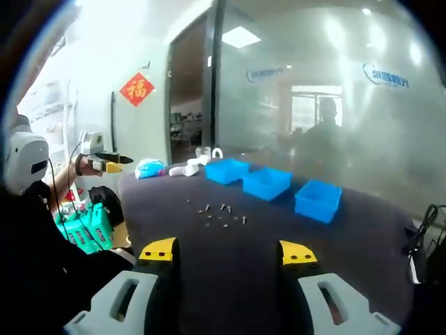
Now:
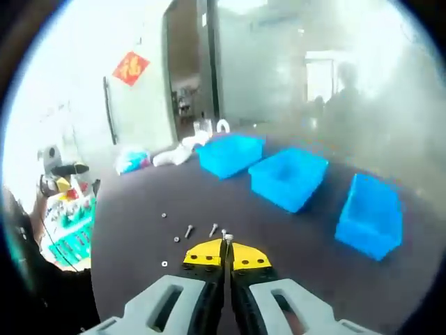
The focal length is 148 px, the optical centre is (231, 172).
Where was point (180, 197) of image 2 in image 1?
[197, 193]
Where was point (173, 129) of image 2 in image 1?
[169, 151]
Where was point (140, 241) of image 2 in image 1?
[174, 215]
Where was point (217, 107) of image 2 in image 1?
[213, 136]
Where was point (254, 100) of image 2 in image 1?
[244, 133]
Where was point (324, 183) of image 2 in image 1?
[291, 187]
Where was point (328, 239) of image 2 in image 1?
[291, 213]
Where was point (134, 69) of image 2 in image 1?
[140, 91]
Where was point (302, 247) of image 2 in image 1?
[275, 215]
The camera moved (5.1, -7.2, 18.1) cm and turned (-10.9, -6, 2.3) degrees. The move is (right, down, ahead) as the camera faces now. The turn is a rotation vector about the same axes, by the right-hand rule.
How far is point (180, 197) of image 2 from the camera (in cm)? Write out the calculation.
Match in image 1: (197, 193)
Lens distortion: small
Corrected for the turn = (197, 193) rotated by (10.9, 6, -2.3) degrees = (214, 166)
Parallax in x = 214 - 180 = 34 px
Pixels from centre = 214 - 231 = -17 px
Depth = (focal length × move right - pixels from centre × move ahead) / parallax = (148 × 5.1 - (-17) × 18.1) / 34 = (754.8 - (-307.7)) / 34 = 1062.5 / 34 = 31.2 cm
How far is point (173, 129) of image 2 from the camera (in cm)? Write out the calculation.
Match in image 1: (169, 151)
Lens distortion: too large to triangulate
Depth by eye ≈ 159.9 cm
